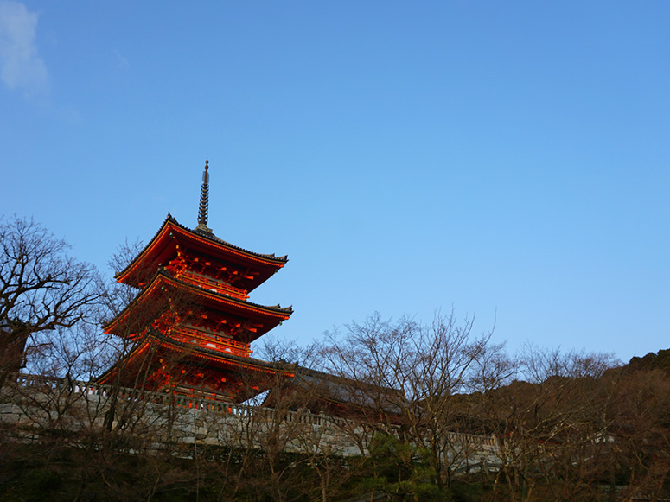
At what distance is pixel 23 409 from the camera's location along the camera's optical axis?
45.1 ft

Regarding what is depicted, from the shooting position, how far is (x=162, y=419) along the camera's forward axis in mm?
17119

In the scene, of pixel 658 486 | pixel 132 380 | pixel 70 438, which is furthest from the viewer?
pixel 132 380

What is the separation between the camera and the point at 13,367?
15.4 metres

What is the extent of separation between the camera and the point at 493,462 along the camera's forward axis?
911 inches

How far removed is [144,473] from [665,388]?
22242 millimetres

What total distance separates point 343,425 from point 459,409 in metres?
3.81

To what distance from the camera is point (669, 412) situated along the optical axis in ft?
71.6

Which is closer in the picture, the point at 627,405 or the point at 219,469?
the point at 219,469

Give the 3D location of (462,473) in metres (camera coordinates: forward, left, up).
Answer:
(21.27, -4.65, -8.19)

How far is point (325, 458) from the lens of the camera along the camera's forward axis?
16.0m

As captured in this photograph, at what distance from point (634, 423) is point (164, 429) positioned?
16965 mm

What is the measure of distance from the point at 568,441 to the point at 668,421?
19.0 feet

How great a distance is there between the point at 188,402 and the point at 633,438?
50.0 ft

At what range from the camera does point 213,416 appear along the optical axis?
18.6 metres

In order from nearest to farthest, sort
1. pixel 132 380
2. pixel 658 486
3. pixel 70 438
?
pixel 70 438, pixel 658 486, pixel 132 380

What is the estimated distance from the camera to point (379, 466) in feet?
47.1

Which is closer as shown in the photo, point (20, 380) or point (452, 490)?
point (20, 380)

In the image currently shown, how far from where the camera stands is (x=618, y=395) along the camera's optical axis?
2343 cm

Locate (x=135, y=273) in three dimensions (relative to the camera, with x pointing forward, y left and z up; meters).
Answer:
(21.25, 7.59, -0.86)

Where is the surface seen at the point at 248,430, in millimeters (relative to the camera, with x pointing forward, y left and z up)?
(15338, 2357, -4891)

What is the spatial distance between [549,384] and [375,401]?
7255 millimetres

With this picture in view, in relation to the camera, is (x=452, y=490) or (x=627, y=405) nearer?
(x=452, y=490)
